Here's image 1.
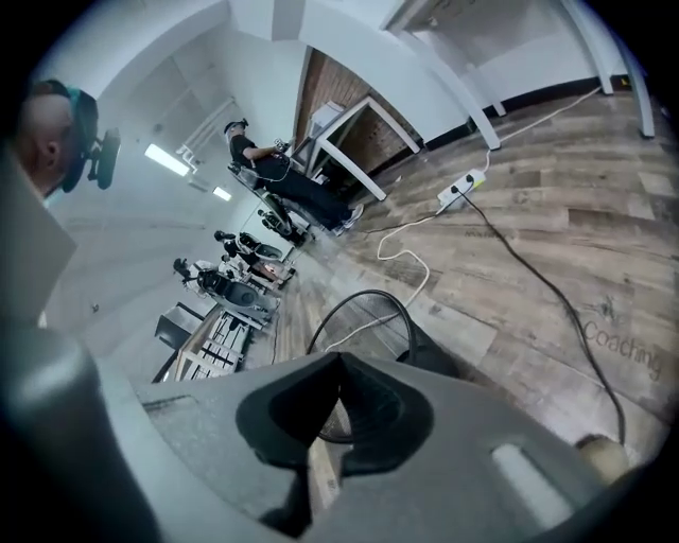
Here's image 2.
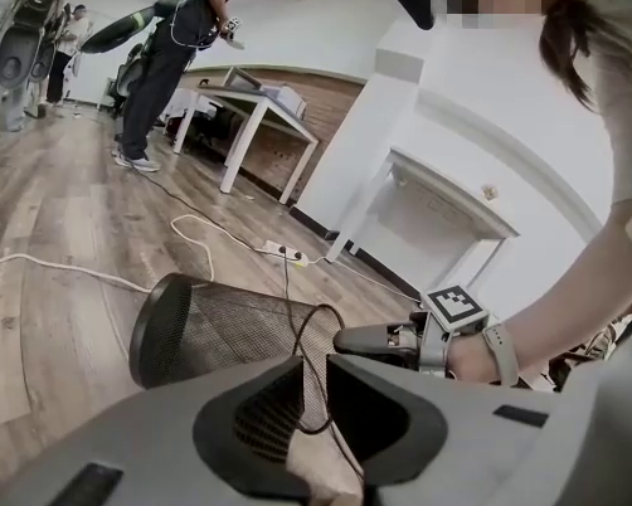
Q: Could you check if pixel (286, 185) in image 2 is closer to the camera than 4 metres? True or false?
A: true
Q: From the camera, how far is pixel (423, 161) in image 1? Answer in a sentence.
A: Pixel (423, 161) in image 1 has a depth from the camera of 1.095 metres.
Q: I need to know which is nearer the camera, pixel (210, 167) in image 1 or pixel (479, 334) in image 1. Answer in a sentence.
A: Between pixel (210, 167) in image 1 and pixel (479, 334) in image 1, the one that comes first in depth is pixel (479, 334) in image 1.
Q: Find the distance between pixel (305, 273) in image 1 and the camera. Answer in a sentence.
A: Pixel (305, 273) in image 1 lies at roughly 2.114 metres from the camera.
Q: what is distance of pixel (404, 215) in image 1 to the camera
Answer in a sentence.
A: Pixel (404, 215) in image 1 sits 0.884 metres from the camera.
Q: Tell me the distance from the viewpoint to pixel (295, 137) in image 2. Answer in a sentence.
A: The depth of pixel (295, 137) in image 2 is 1.891 metres.
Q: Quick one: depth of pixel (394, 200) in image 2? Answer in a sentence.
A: Pixel (394, 200) in image 2 is at a depth of 1.482 metres.
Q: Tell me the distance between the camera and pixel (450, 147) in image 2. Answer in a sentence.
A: The camera's distance to pixel (450, 147) in image 2 comes out to 1.239 metres.
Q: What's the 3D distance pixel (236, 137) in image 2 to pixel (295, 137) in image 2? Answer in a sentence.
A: The direct distance between pixel (236, 137) in image 2 and pixel (295, 137) in image 2 works out to 0.961 metres.
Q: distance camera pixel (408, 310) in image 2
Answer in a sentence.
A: From the lens, pixel (408, 310) in image 2 is about 1.214 metres away.
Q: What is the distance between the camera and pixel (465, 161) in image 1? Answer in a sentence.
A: In camera coordinates, pixel (465, 161) in image 1 has a depth of 0.658 metres.
